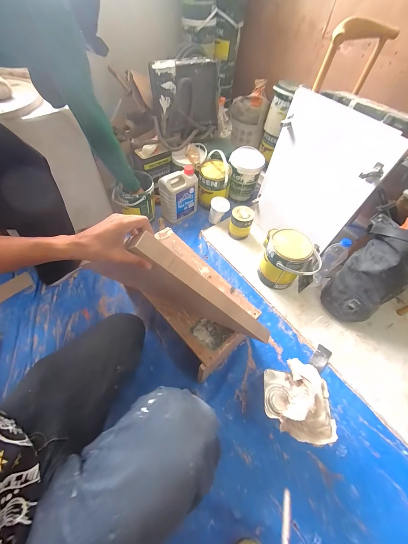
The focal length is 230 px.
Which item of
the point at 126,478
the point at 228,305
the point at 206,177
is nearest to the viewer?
the point at 126,478

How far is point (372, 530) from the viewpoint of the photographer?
593 mm

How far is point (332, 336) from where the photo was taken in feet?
2.83

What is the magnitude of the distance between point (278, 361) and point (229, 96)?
1.65m

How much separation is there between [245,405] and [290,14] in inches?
70.91

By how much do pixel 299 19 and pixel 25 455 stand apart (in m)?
1.85

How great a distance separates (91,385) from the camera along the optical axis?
511 mm

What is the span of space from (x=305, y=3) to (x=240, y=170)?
0.82 meters

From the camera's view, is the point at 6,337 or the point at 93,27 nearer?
the point at 93,27

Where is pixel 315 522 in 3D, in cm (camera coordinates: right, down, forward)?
(29.3, 65.7, 59.3)

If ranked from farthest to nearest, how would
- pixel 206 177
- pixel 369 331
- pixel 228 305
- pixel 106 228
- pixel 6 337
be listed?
1. pixel 206 177
2. pixel 369 331
3. pixel 6 337
4. pixel 228 305
5. pixel 106 228

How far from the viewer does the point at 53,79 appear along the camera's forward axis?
2.026ft

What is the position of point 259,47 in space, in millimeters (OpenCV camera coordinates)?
(322, -1308, 1316)

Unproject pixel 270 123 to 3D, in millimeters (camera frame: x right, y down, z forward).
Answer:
(371, -830, 1262)

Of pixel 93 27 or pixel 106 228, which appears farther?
pixel 93 27

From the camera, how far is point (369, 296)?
78.5cm

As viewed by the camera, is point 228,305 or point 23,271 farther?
point 23,271

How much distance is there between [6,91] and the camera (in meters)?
0.70

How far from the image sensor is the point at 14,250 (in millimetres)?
348

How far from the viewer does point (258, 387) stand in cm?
76.6

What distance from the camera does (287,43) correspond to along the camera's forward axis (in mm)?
1203

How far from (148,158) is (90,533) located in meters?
1.19

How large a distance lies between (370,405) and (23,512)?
90.9 cm
